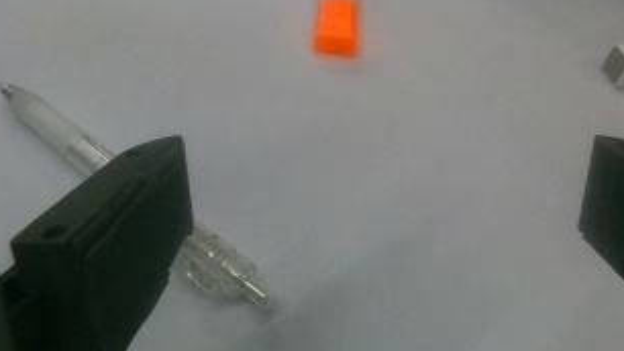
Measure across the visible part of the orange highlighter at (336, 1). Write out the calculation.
Physical span ≈ 2.1 cm
Endpoints: (322, 1), (356, 2)
Apparent span = √((356 − 322)² + (2 − 1)²) = 34 px
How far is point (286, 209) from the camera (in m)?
0.17
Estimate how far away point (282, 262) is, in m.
0.15
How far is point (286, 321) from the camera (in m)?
0.14
